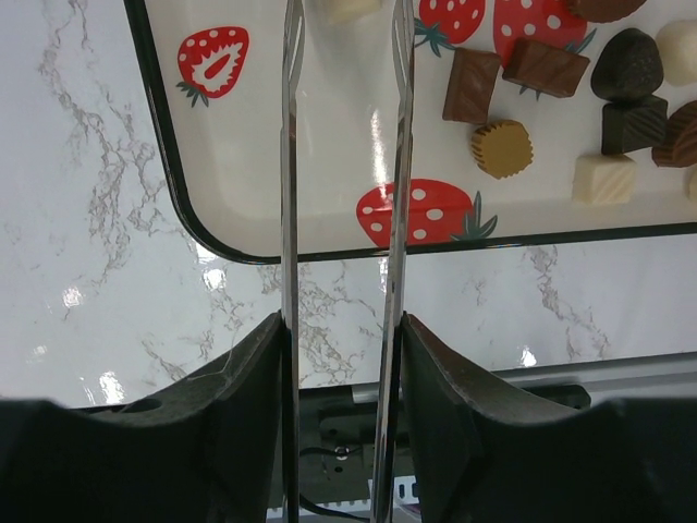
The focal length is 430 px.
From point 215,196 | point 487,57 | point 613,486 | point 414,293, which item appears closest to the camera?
point 613,486

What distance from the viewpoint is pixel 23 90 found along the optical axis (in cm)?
22.0

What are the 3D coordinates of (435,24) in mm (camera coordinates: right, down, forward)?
(44, -118, 210)

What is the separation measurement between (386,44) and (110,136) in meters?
0.16

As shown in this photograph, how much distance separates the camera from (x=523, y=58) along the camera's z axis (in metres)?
0.21

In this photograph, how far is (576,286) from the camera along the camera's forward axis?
0.28 meters

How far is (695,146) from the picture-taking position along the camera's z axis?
0.734 ft

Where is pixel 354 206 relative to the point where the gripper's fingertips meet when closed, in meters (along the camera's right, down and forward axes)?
(0.007, -0.053, 0.100)

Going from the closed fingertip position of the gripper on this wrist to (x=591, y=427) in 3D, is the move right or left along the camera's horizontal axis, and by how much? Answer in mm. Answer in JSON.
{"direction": "right", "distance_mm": 24}

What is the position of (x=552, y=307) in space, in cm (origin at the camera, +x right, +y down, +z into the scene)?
(13.9, 3.0, 28.6)

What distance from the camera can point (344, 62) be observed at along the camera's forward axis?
0.710 ft

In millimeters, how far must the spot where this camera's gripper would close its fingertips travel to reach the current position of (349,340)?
147

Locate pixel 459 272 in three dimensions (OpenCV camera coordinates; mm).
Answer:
(72, 7, 273)

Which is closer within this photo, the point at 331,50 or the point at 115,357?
the point at 331,50

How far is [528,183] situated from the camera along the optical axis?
0.806ft

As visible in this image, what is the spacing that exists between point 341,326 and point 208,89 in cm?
16.4

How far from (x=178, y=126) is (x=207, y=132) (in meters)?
0.01

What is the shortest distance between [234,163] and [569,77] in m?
0.18

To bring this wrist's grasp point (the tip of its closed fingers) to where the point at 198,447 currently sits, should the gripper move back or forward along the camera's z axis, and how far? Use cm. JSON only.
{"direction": "back", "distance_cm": 8.9}

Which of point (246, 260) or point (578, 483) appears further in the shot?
point (246, 260)

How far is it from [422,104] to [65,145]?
19.6 centimetres

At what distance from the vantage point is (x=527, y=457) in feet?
0.16

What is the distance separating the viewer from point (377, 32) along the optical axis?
0.692 ft

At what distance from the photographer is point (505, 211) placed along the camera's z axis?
25.0 cm

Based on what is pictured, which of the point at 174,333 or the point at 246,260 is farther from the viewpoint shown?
the point at 174,333

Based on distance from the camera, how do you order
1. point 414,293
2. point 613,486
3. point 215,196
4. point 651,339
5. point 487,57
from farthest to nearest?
point 651,339 → point 414,293 → point 215,196 → point 487,57 → point 613,486

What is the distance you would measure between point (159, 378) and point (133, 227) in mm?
115
